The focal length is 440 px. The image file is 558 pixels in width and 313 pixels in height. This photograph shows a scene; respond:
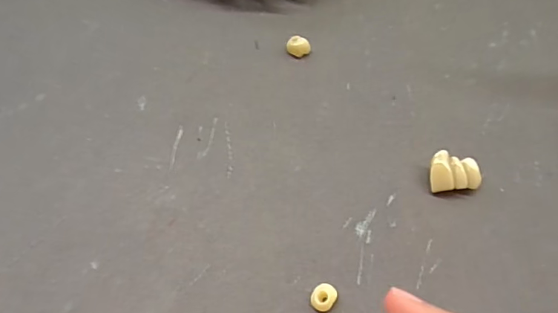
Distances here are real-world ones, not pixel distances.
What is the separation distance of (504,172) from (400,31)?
0.082m

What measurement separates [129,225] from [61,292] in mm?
31

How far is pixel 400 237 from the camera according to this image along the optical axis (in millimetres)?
154

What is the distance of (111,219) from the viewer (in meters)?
0.166

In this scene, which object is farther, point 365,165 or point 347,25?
point 347,25

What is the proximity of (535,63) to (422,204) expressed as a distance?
9.9 cm

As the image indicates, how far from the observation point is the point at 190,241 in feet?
0.529

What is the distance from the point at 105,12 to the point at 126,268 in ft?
0.476

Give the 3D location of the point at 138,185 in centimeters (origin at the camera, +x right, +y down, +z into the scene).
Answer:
(-5.5, 1.1, 17.3)

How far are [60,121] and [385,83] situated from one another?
0.143 m

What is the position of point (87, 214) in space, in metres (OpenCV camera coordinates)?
(-0.072, 0.022, 0.167)

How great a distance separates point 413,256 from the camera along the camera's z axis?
15.1 centimetres

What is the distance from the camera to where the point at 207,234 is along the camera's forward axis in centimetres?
16.2

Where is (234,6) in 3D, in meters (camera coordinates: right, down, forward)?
(-0.024, -0.080, 0.234)

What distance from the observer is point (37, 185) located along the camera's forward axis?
175 mm

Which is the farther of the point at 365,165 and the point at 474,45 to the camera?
the point at 474,45

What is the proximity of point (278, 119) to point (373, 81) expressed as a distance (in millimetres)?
46

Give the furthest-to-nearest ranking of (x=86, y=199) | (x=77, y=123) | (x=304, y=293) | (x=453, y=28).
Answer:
1. (x=453, y=28)
2. (x=77, y=123)
3. (x=86, y=199)
4. (x=304, y=293)

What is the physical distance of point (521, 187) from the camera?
16.9cm

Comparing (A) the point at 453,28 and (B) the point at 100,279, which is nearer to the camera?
(B) the point at 100,279

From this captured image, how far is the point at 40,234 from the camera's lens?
163mm

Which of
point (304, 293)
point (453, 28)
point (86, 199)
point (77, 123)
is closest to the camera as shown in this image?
point (304, 293)

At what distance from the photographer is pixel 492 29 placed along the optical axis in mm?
217
